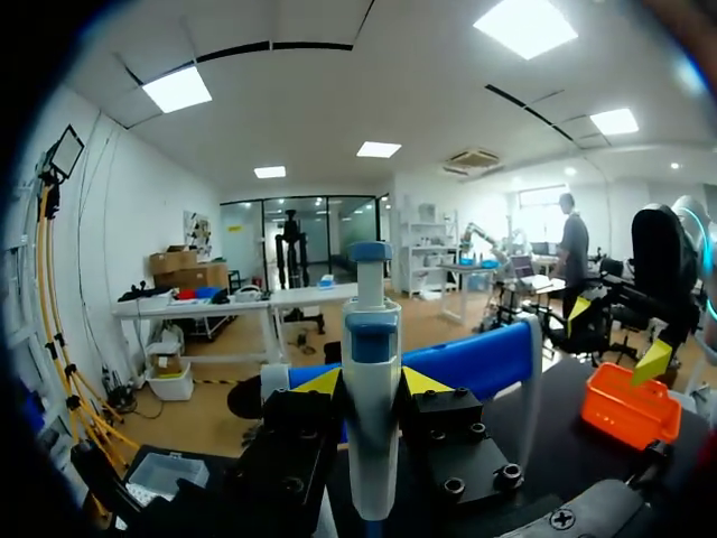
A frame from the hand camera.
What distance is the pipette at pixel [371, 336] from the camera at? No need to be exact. 0.1 m
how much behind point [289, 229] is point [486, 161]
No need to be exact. 0.7 m
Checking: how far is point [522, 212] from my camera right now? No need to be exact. 5.1 m
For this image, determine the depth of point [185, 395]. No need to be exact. 1.3 m
